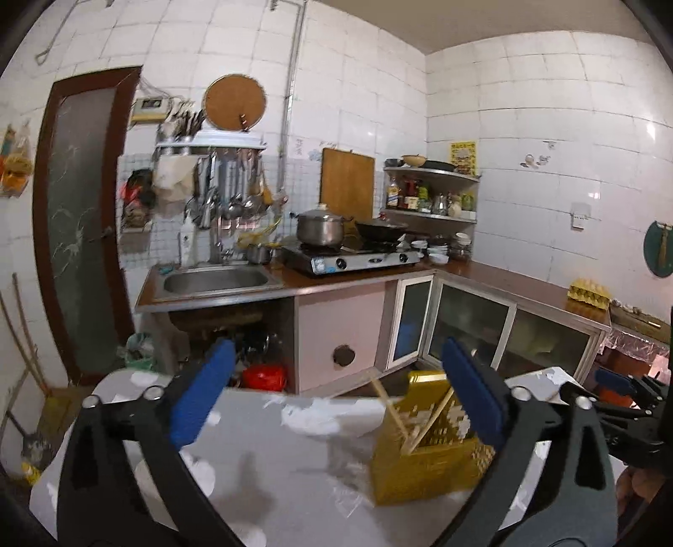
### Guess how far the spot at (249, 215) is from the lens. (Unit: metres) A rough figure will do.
I'd estimate 1.33m.

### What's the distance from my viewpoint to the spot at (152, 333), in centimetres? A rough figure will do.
It's 71cm away.

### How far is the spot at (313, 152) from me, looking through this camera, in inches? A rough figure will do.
It's 59in away.

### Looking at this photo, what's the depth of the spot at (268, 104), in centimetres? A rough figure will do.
Close to 126cm.

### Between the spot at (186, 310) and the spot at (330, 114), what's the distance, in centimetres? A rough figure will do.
143cm

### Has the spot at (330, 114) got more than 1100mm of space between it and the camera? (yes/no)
yes

